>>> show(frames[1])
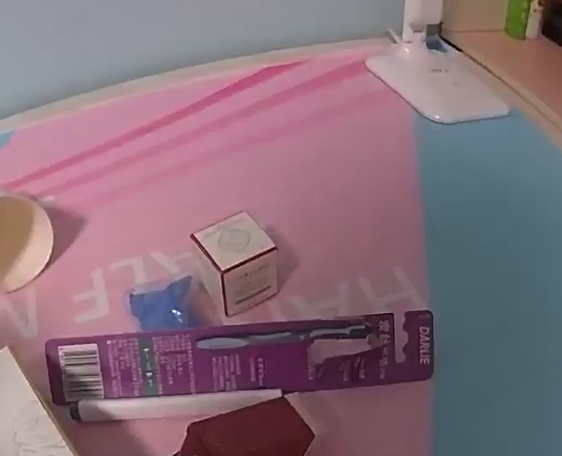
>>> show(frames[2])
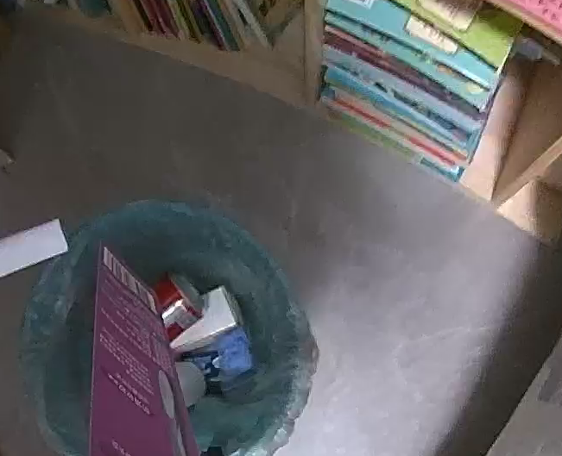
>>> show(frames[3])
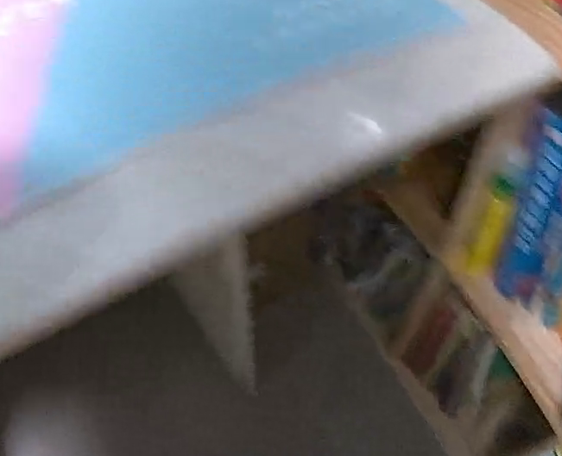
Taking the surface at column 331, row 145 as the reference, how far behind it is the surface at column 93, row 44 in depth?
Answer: It's 5.8 cm farther away.
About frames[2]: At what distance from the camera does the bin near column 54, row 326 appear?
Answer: The bin near column 54, row 326 sits about 43.6 cm away.
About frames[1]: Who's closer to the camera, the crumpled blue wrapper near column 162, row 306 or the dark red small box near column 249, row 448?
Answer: I'd say the dark red small box.
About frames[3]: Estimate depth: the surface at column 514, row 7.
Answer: Depth: 42.8 cm.
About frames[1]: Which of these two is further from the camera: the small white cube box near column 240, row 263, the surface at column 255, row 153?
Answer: The farther one is the surface at column 255, row 153.
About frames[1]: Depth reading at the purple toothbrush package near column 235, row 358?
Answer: The depth is 28.6 cm.
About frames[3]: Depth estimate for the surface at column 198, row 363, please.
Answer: Roughly 98.9 cm.
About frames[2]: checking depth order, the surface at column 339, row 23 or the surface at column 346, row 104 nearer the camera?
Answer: It's the surface at column 339, row 23.
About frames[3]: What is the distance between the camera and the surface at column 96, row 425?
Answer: It's roughly 91.2 cm from the lens.
